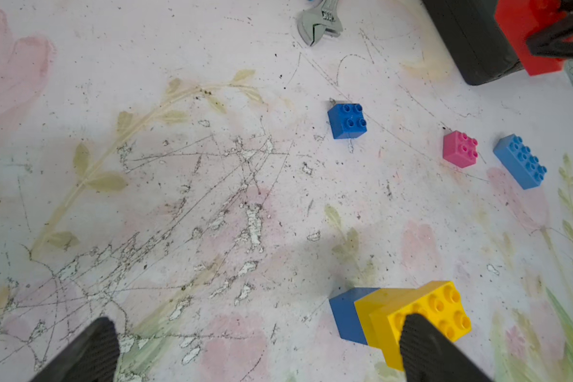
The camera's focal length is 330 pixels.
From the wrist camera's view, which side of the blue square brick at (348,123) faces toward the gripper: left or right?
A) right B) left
B)
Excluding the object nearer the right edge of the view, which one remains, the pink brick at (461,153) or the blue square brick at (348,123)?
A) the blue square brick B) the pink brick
A)
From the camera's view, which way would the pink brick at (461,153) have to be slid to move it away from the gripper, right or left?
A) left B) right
B)
